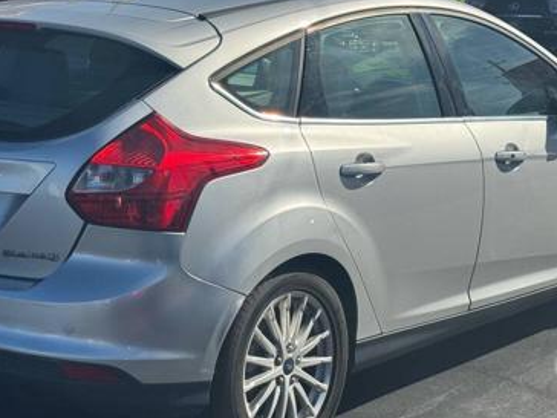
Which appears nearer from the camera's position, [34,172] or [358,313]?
[34,172]

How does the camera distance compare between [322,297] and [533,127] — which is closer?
[322,297]

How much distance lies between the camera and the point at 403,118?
17.5ft

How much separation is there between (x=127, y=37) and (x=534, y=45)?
8.08 ft

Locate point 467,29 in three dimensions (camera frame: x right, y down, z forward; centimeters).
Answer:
(82, -78, 591)

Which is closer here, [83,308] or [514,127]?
[83,308]

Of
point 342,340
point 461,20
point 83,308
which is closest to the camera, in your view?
point 83,308

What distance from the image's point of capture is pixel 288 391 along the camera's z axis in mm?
4795

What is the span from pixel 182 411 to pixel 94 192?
773 millimetres

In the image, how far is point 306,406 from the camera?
489 centimetres

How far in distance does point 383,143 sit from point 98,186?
52.3 inches

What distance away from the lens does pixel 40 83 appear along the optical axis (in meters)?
4.56

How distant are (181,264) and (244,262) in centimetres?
25

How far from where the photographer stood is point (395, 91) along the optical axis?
538cm

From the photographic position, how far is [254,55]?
15.8 ft

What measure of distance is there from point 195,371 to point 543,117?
253 centimetres

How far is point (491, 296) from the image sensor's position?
5803 millimetres

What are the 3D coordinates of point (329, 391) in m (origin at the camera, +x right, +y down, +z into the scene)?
(0.19, 0.67, 4.96)

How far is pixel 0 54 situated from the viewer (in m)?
4.72

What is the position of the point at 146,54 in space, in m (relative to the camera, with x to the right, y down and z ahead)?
(-0.44, -0.52, 4.54)

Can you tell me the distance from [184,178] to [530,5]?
41.3ft

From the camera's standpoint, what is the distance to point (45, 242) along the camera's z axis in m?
4.25

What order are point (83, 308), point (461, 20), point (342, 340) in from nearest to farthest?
point (83, 308), point (342, 340), point (461, 20)
